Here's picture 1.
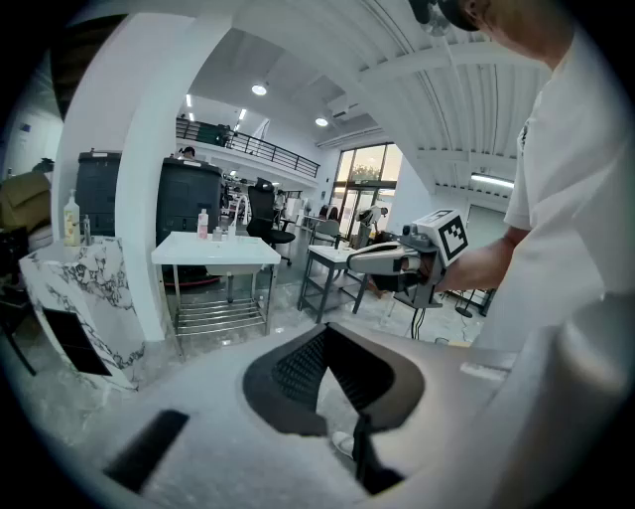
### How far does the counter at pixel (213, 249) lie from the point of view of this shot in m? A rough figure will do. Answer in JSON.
{"answer_m": 0.8}

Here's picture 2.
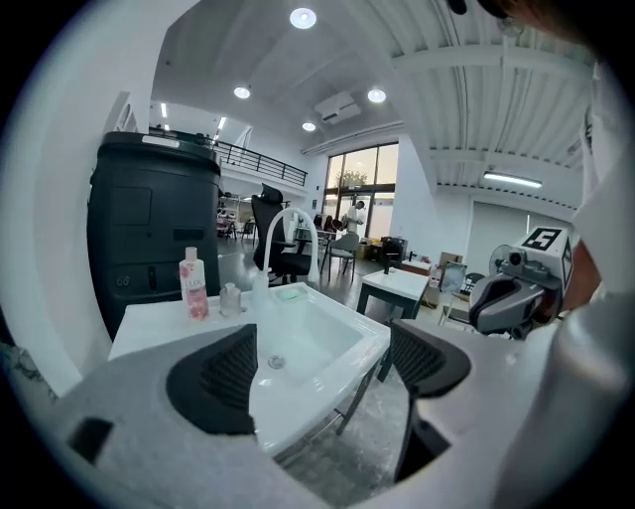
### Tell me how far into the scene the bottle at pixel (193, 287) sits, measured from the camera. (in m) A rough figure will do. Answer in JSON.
{"answer_m": 0.3}

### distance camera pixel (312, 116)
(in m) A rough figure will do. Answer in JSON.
{"answer_m": 4.4}

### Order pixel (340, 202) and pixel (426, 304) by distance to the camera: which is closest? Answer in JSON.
{"answer": "pixel (426, 304)"}

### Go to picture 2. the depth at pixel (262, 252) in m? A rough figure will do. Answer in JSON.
{"answer_m": 1.3}

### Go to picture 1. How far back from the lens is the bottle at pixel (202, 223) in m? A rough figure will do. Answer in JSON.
{"answer_m": 0.9}

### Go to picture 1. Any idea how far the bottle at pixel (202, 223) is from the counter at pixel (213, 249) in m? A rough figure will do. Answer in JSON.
{"answer_m": 0.3}

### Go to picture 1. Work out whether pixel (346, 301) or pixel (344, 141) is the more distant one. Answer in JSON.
{"answer": "pixel (344, 141)"}

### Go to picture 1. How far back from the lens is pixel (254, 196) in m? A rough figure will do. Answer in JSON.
{"answer_m": 1.8}

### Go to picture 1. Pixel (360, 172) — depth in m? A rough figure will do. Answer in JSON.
{"answer_m": 5.8}

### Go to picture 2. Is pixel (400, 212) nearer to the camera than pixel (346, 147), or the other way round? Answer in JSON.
{"answer": "pixel (400, 212)"}

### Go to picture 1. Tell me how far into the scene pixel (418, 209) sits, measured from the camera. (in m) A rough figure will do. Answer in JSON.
{"answer_m": 4.0}

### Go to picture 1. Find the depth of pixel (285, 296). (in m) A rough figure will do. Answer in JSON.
{"answer_m": 1.9}

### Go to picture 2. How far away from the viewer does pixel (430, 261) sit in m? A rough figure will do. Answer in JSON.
{"answer_m": 3.7}

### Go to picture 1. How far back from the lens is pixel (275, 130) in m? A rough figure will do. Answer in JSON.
{"answer_m": 5.0}

